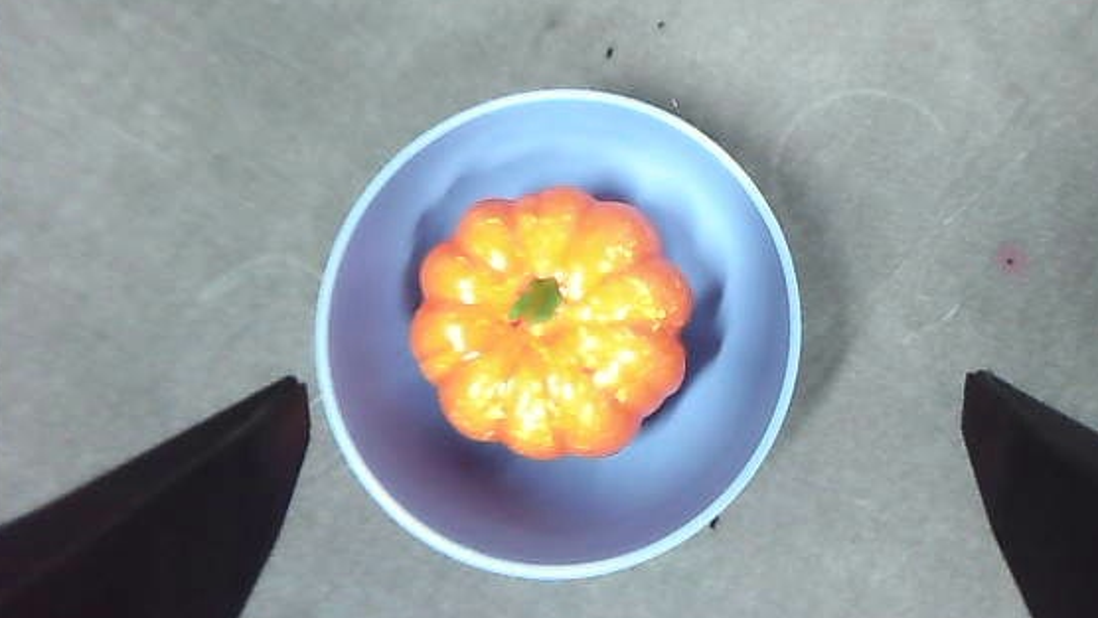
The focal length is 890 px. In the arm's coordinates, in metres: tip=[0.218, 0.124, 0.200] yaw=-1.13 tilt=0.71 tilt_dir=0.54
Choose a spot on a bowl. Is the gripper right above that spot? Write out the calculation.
Bowl: pixel (747, 314)
Going straight down, the gripper lands at: (674, 455)
Gap right in the image ≈ 0.023 m
Gap up in the image ≈ 0.042 m
Image right, in the arm's axes = (cos(yaw), sin(yaw)) = (cos(-1.13), sin(-1.13)) = (0.427, -0.904)
Image up, in the arm's axes = (-sin(yaw), cos(yaw)) = (0.904, 0.427)
Move = gap right · image right + gap up · image up = 0.023 · (0.427, -0.904) + 0.042 · (0.904, 0.427) = (0.048, -0.003) m
Target = tip + move = (0.218, 0.124) + (0.048, -0.003) = (0.266, 0.121) m
Length of the move = √(0.048² + (-0.003)²) = 0.048 m
Lined up (within 0.02 m)? 0.048 ≥ 0.02, so no
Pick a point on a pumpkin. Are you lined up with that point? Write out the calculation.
Pumpkin: pixel (553, 318)
Going straight down, the gripper lands at: (674, 455)
Gap right in the image ≈ -0.033 m
Gap up in the image ≈ 0.034 m
Image right, in the arm's axes = (cos(yaw), sin(yaw)) = (cos(-1.13), sin(-1.13)) = (0.427, -0.904)
Image up, in the arm's axes = (-sin(yaw), cos(yaw)) = (0.904, 0.427)
Move = gap right · image right + gap up · image up = -0.033 · (0.427, -0.904) + 0.034 · (0.904, 0.427) = (0.017, 0.044) m
Target = tip + move = (0.218, 0.124) + (0.017, 0.044) = (0.235, 0.168) m
Length of the move = √(0.017² + 0.044²) = 0.047 m
Lined up (within 0.02 m)? 0.047 ≥ 0.02, so no
